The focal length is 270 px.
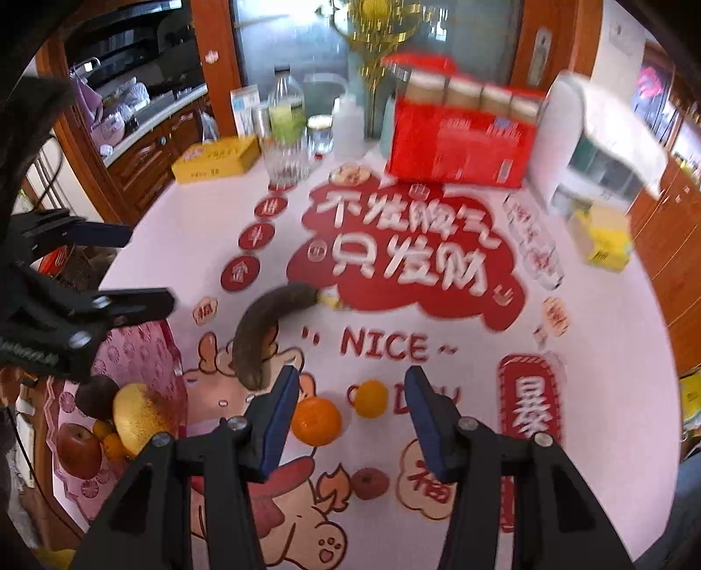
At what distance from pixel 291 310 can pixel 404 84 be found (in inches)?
14.32

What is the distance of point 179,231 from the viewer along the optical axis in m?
0.384

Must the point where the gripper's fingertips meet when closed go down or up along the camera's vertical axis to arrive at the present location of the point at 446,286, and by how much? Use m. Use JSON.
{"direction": "up", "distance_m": 0.056}

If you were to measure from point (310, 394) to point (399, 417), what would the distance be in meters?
0.090

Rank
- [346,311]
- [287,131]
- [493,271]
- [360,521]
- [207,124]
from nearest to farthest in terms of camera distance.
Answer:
[360,521] < [346,311] < [493,271] < [287,131] < [207,124]

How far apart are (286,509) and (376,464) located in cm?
9.8

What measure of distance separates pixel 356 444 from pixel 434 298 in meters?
0.187

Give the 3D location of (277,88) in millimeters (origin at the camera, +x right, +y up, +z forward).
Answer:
(-144, 414, 383)

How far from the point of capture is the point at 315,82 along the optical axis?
441 mm

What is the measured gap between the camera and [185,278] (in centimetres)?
33.1

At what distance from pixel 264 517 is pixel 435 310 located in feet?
0.955

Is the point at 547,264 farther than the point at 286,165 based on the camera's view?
No

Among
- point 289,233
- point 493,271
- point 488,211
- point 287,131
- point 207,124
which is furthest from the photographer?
point 207,124

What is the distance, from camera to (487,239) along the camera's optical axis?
0.366 meters

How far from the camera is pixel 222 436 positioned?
6.6 cm

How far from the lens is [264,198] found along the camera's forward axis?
41.6cm

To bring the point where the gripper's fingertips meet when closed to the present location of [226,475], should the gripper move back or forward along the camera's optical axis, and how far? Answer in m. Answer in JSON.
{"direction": "back", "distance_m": 0.078}

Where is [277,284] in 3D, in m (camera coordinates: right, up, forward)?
(-0.091, 0.022, 0.322)

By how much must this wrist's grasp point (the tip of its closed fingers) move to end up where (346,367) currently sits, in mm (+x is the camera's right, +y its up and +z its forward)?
(-6, -30, 139)

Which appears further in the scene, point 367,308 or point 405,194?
point 405,194

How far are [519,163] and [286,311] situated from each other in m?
0.487

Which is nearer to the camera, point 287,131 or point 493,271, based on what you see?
point 493,271

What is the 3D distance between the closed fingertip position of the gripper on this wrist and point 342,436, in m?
0.137

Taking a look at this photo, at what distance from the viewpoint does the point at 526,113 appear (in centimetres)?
30.6

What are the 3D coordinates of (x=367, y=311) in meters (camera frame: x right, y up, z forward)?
(0.018, -0.011, 0.302)

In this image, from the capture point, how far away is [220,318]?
0.297 metres

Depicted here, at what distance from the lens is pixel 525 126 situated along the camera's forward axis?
0.321m
